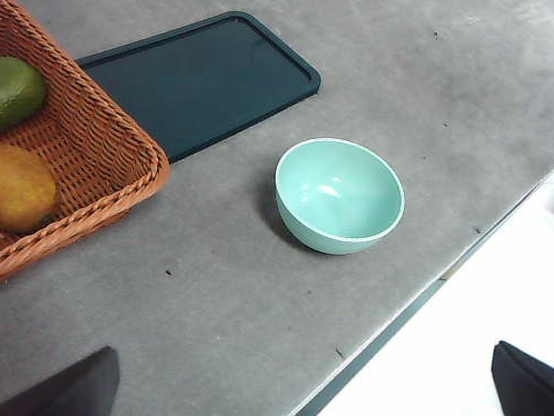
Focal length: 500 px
1. Would the right arm have the shorter reach to the wicker basket located at (x=110, y=152), if arms stood at the photo's left and right edges?
no
2. Moving the wicker basket located at (x=110, y=152) away from the photo's centre by pushing: which side is the pusher on, left or right?
right
